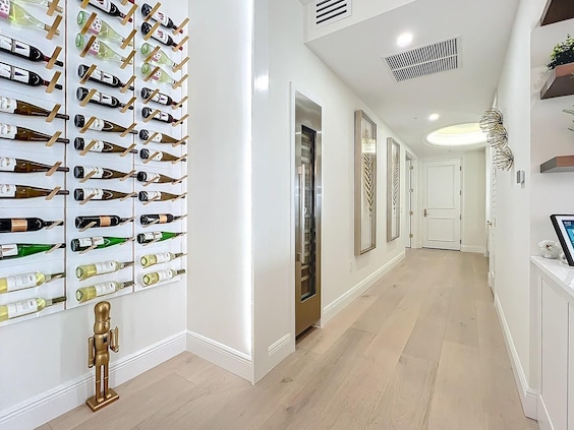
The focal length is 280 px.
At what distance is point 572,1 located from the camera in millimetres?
1240

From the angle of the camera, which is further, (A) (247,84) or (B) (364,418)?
(A) (247,84)

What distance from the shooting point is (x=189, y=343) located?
224 cm

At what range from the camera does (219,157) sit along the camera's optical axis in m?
2.02

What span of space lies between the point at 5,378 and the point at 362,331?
2361mm

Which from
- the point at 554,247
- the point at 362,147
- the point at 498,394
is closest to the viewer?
the point at 554,247

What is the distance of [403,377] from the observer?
186cm

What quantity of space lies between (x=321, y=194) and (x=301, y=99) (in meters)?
0.85

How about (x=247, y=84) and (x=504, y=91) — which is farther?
(x=504, y=91)

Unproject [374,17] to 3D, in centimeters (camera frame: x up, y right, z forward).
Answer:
(147, 65, 200)

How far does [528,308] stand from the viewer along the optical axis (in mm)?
1543

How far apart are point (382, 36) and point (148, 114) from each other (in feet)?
6.34

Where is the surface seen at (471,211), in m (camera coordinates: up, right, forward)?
(0.09, 4.64, 6.77)

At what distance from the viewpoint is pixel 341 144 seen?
3.03 m

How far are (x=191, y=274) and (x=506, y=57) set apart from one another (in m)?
3.27

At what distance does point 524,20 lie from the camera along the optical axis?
160 centimetres

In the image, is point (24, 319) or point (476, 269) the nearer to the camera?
point (24, 319)

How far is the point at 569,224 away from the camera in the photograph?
4.30 feet

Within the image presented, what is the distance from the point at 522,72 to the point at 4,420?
11.1 ft

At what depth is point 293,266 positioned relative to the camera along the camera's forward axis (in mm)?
2223

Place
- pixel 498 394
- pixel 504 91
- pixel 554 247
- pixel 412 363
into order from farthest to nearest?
1. pixel 504 91
2. pixel 412 363
3. pixel 498 394
4. pixel 554 247

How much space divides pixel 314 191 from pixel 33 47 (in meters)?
1.99

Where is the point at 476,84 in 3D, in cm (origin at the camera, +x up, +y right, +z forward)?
(147, 214, 300)
